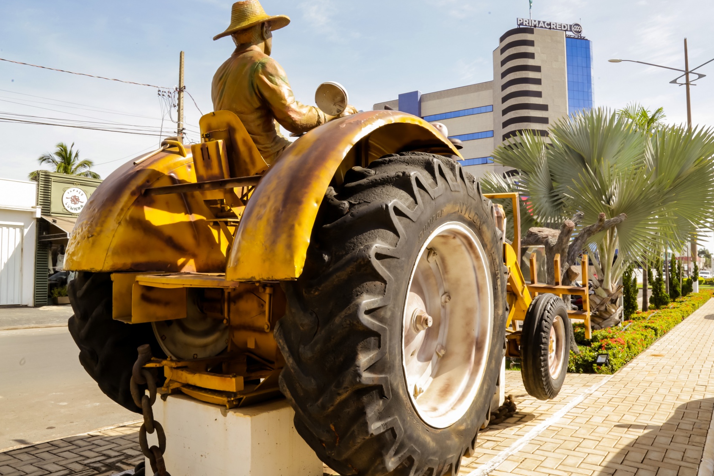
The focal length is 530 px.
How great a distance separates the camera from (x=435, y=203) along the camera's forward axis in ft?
7.47

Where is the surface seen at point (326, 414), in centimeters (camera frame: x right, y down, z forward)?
(-11, 63, 188)

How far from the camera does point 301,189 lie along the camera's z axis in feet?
6.44

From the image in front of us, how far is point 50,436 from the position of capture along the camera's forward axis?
447 cm

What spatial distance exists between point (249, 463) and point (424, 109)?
7455cm

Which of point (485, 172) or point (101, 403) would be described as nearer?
point (101, 403)

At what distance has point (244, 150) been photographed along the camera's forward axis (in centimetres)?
271

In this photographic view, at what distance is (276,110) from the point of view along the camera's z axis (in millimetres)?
2884

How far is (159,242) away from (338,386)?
1532mm

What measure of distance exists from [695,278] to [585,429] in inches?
1253

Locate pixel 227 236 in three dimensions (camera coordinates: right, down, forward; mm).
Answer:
(-741, -6, 3009)

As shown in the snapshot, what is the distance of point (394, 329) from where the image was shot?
1.98m

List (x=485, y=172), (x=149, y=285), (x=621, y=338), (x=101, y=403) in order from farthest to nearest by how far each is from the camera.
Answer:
(x=485, y=172)
(x=621, y=338)
(x=101, y=403)
(x=149, y=285)

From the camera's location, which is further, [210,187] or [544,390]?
[544,390]

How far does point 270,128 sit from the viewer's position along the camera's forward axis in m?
3.07

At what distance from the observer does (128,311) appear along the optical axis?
2761 millimetres

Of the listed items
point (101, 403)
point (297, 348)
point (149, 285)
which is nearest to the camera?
point (297, 348)

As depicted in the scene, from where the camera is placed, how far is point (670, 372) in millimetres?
7258

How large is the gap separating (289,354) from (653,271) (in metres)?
27.5

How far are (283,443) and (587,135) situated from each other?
31.0 feet

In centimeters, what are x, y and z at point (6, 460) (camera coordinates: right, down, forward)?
(-248, 158, 369)

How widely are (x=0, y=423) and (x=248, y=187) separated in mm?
3899
